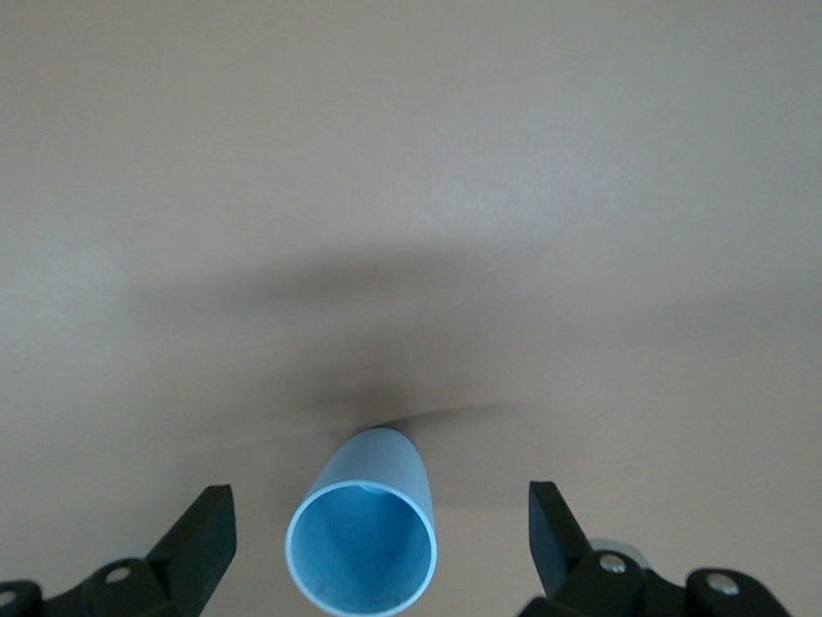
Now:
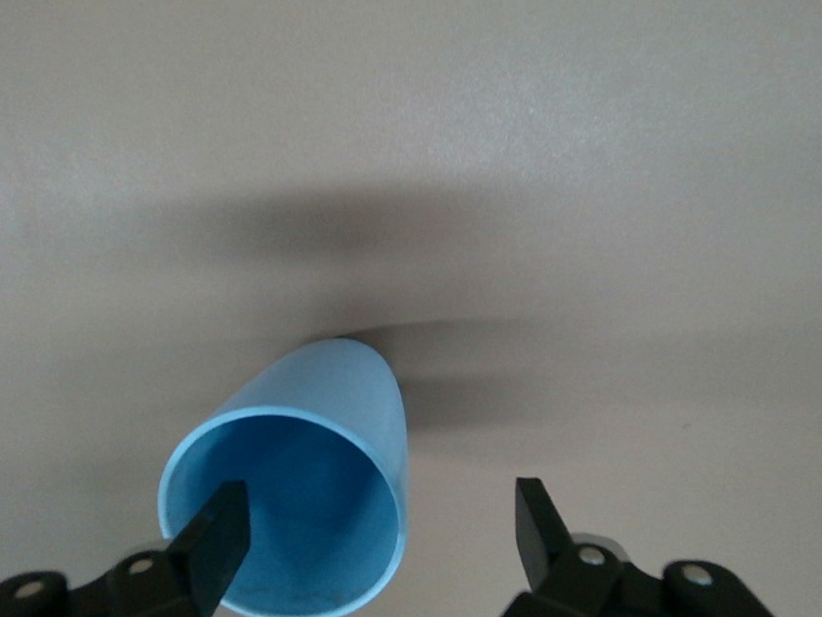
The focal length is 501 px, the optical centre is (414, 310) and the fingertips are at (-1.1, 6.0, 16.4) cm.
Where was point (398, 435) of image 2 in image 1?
[426, 492]
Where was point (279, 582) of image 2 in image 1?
[362, 592]
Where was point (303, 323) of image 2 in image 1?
[350, 418]
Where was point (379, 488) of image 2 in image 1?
[418, 529]
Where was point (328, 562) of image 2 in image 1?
[390, 578]
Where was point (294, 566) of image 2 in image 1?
[369, 582]
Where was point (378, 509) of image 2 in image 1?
[418, 542]
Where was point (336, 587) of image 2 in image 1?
[395, 594]
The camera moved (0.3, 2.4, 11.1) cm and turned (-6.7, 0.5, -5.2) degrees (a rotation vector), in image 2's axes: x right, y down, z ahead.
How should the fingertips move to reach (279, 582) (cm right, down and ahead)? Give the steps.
Match in image 1: (362, 592)
Lens distortion: small
Without the rotation = (362, 592) rotated by (6.7, -0.5, 5.2) degrees = (339, 514)
Shift in y = 514 - 582 = -68 px
Pixels from centre = 514 - 310 = 204 px
Depth = (focal length × move down - pixels from centre × move ahead) / shift = (501 × 2.4 - 204 × 11.1) / (-68) = (1202.4 - 2264.4) / (-68) = -1062 / (-68) = 15.6 cm
Right of the camera ≈ -4.3 cm
Down from the camera ≈ 8.6 cm
From the fingertips = (right, down, depth) - fingertips = (-4.3, 8.6, 15.6) - (-1.1, 6.0, 16.4) = (-3.2, 2.6, -0.8) cm
Would closing now pinch that exact spot? no
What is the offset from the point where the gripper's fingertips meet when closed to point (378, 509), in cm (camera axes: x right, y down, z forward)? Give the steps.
Match in image 1: (418, 542)
Lens distortion: small
Without the rotation = (418, 542) rotated by (6.7, -0.5, 5.2) degrees = (396, 474)
Shift in y = 474 - 509 = -35 px
Pixels from centre = 474 - 310 = 164 px
Depth = (focal length × move down - pixels from centre × move ahead) / shift = (501 × 2.4 - 164 × 11.1) / (-35) = (1202.4 - 1820.4) / (-35) = -618 / (-35) = 17.7 cm
Right of the camera = (x - centre x) × depth / focal length = (378 - 414) × 17.7 / 501 = -1.3 cm
Down from the camera = (y - centre y) × depth / focal length = (509 - 310) × 17.7 / 501 = 7.0 cm
From the fingertips = (right, down, depth) - fingertips = (-1.3, 7.0, 17.7) - (-1.1, 6.0, 16.4) = (-0.2, 1.0, 1.3) cm
Would closing now pinch that exact spot? maybe
